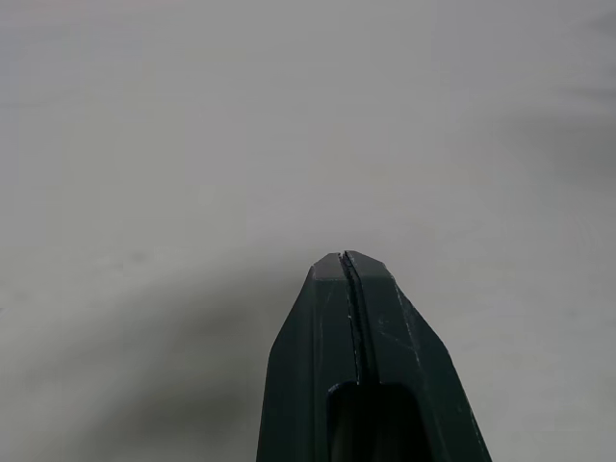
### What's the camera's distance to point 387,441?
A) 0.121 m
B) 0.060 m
B

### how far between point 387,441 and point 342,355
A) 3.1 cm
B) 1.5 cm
B

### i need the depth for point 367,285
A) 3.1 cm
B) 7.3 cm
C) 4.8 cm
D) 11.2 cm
B

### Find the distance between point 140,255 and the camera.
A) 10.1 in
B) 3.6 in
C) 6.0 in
C

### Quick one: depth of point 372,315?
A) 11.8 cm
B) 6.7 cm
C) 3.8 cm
B

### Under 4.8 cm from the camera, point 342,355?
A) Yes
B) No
B

